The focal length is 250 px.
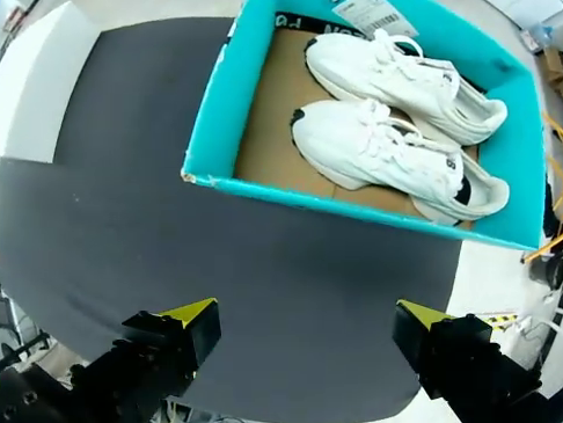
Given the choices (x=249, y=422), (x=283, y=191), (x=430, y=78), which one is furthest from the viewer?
(x=249, y=422)

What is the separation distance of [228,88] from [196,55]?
0.672ft

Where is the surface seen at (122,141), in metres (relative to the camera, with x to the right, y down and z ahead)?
(-0.265, -0.114, 0.331)

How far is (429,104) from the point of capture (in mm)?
243

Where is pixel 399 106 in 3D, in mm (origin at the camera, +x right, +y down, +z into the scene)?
(156, -146, 286)

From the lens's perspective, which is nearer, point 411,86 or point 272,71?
point 411,86

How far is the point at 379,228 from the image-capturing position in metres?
0.329

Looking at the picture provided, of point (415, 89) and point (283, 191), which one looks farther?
point (415, 89)

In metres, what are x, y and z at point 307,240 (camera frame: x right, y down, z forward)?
(0.035, 0.039, 0.330)

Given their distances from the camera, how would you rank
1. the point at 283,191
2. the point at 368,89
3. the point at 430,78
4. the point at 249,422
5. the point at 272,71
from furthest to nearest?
the point at 249,422, the point at 272,71, the point at 368,89, the point at 430,78, the point at 283,191

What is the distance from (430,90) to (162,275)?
17.36 inches

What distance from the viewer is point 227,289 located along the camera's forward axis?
0.332 metres

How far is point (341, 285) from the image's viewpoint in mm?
330

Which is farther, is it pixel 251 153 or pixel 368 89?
pixel 251 153

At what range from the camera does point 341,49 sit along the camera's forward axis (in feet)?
0.862

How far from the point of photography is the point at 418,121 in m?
0.299

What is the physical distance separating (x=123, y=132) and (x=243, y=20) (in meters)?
0.274

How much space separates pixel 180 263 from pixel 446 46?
0.511m

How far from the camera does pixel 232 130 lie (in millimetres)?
263

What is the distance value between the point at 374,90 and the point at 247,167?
0.196 m

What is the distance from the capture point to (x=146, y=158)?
33.1 cm

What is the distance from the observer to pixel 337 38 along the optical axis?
0.871 feet

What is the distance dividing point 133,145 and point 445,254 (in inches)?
20.84
